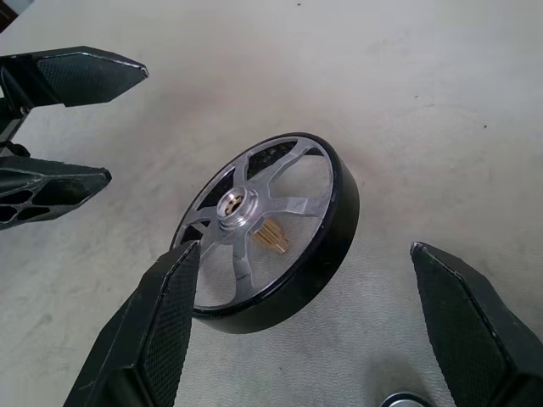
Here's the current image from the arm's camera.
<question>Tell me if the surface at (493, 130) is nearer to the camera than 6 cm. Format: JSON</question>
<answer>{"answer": false}</answer>
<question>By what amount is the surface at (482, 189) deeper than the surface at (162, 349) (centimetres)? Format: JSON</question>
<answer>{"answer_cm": 5.0}</answer>
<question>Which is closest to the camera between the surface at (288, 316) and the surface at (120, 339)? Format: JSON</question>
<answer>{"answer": "surface at (120, 339)"}</answer>
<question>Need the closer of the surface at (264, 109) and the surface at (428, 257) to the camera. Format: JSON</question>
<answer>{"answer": "surface at (428, 257)"}</answer>
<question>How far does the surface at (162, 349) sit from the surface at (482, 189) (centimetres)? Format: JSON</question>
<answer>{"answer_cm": 11.5}</answer>
